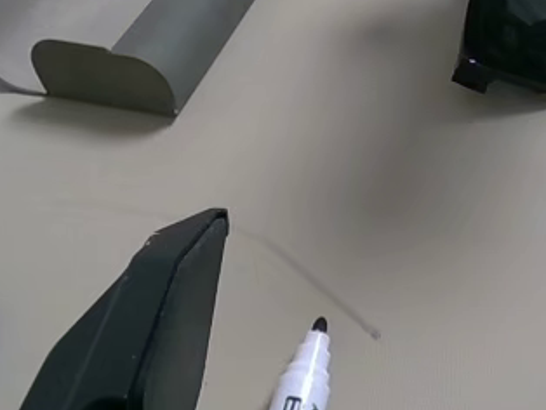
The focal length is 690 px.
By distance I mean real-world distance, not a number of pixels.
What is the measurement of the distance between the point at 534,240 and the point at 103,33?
0.205 m

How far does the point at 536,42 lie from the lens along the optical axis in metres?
0.251

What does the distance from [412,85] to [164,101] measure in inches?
3.76

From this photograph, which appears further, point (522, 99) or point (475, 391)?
point (522, 99)

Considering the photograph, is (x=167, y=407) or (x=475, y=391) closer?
(x=167, y=407)

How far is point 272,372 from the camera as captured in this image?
0.195 m

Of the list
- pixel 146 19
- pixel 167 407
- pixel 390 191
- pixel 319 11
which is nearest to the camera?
pixel 167 407

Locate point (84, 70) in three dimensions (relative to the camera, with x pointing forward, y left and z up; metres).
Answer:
(0.267, 0.070, 0.050)

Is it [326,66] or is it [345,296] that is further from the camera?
[326,66]

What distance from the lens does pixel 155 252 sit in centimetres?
10.5

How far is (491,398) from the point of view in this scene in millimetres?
180

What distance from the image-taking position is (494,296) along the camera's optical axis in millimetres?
200

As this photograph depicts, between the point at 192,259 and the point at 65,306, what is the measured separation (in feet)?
0.418

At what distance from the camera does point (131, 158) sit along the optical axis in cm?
25.9

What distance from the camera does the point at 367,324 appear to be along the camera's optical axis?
20.0 cm

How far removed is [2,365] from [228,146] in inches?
4.08

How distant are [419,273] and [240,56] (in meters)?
0.131

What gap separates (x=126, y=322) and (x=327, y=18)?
235 millimetres

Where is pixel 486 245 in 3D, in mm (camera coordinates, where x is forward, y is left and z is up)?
(212, -68, -13)

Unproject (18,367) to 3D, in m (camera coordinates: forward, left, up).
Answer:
(0.209, 0.073, -0.047)

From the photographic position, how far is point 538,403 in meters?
0.176

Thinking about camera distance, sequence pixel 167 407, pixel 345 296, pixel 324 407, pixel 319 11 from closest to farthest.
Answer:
pixel 167 407 < pixel 324 407 < pixel 345 296 < pixel 319 11

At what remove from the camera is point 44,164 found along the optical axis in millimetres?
263
